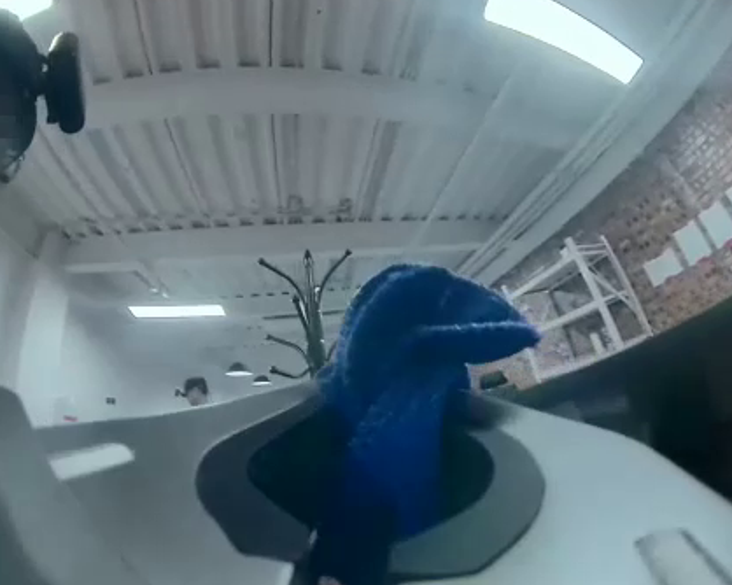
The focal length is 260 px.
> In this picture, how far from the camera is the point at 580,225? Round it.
About 213 cm.
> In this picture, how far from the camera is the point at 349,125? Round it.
About 166 cm.
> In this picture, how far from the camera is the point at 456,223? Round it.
About 303 cm.
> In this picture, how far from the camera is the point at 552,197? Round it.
About 219 cm.
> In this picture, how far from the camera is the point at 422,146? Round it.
About 194 cm.
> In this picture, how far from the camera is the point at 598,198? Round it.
About 187 cm.
